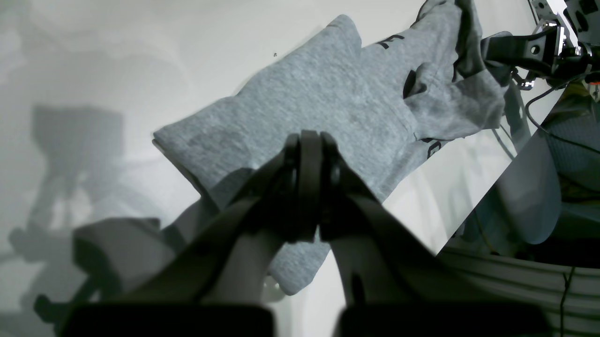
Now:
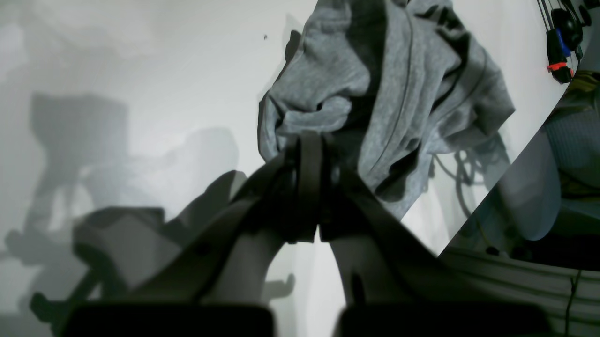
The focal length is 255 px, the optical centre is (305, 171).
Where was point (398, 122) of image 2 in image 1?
moved
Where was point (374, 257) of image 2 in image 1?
on the gripper
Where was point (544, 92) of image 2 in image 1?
[539, 98]
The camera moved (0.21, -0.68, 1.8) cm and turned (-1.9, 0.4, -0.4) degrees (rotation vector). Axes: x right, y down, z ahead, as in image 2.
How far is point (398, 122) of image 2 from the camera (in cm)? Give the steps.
Same point in image 1: it moved, so can't triangulate
Depth by eye ≈ 22.2 cm
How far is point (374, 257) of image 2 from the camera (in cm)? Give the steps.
Same point in image 1: it moves with the camera, so can't triangulate
Depth by eye ≈ 6.6 cm
